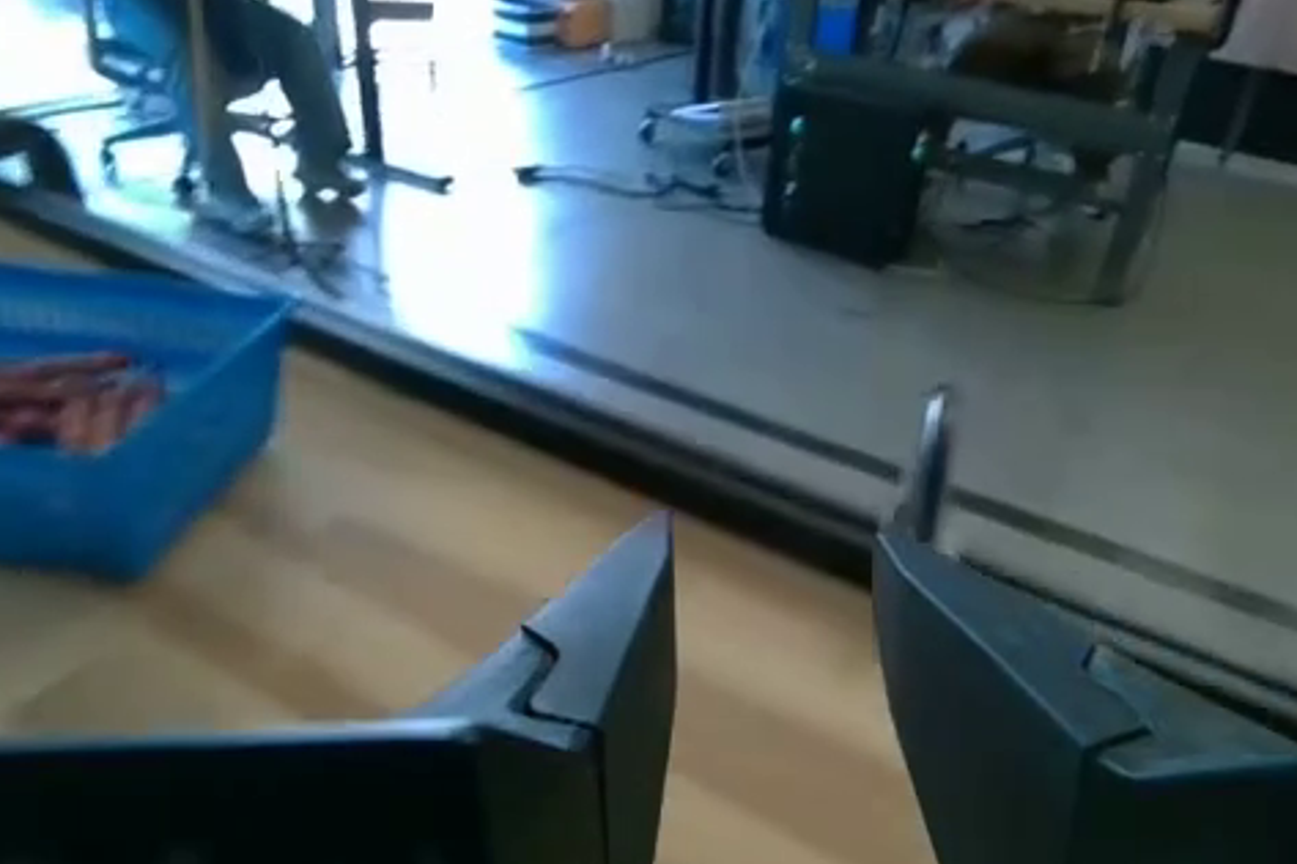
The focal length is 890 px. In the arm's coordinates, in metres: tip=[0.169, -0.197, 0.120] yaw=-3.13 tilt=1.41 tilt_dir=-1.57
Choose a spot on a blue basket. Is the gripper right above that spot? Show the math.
Blue basket: pixel (23, 506)
Where the gripper would land: below the picture
Offset right in the picture ≈ -0.208 m
Offset up in the picture ≈ 0.125 m
Picture right, in the arm's axes = (cos(yaw), sin(yaw)) = (cos(-3.13), sin(-3.13)) = (-1.000, -0.012)
Picture up, in the arm's axes = (-sin(yaw), cos(yaw)) = (0.012, -1.000)
Move = offset right * picture right + offset up * picture up = -0.208 * (-1.000, -0.012) + 0.125 * (0.012, -1.000) = (0.209, -0.123) m
Goal = tip + move = (0.169, -0.197) + (0.209, -0.123) = (0.378, -0.320) m
Length of the move = sqrt(0.209^2 + (-0.123)^2) = 0.243 m
Lined up (within 0.02 m)? 0.243 >= 0.02, so no
